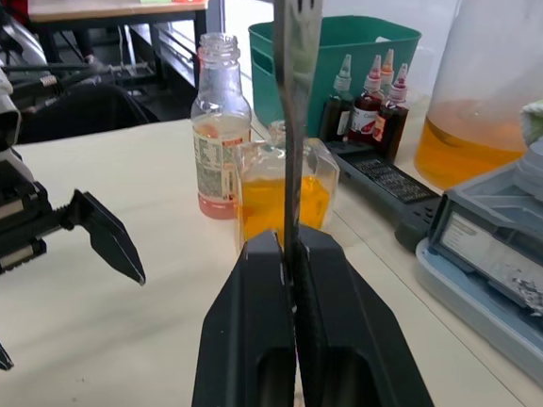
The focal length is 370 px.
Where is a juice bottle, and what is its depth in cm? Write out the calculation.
Position in the image: (222, 115)
Edges: (221, 34), (221, 219)
Apparent span = 219 - 34 = 185 px
True span ≈ 19.4 cm
Distance from the camera = focal length × true span / apparent span = 370 × 19.4 / 185 = 38.8 cm
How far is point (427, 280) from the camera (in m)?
0.342
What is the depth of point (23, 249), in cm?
21.5
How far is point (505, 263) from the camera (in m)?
0.296
